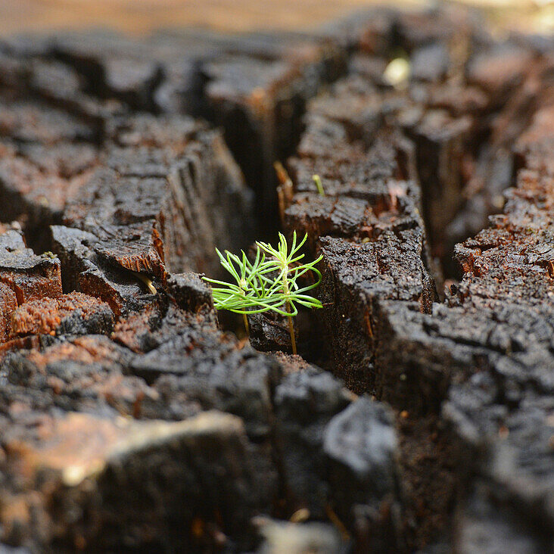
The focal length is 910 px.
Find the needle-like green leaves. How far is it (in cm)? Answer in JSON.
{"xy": [266, 280], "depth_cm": 23.6}
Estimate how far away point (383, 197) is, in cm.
25.7
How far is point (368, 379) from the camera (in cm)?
22.3
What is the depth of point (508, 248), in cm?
23.8
